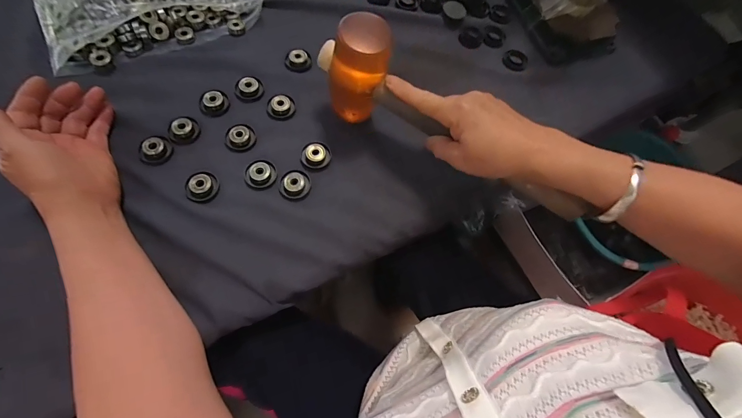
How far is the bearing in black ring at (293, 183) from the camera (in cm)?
36.4
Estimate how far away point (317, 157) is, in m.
0.371
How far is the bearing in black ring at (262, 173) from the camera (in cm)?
36.8
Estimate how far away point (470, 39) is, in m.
0.471
